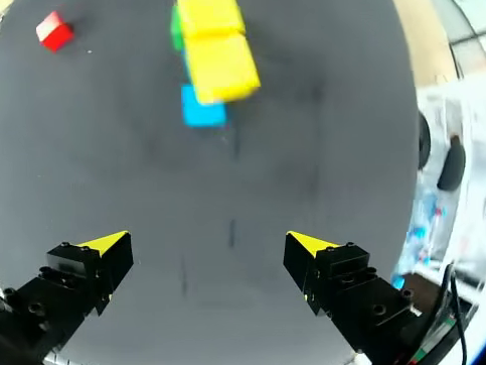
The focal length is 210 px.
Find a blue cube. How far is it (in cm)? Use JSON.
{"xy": [196, 114], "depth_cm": 15.8}
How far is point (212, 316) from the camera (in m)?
0.197
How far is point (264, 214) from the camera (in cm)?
19.4
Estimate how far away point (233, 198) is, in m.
0.191
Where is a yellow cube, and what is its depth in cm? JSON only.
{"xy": [210, 13], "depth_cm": 9.4}
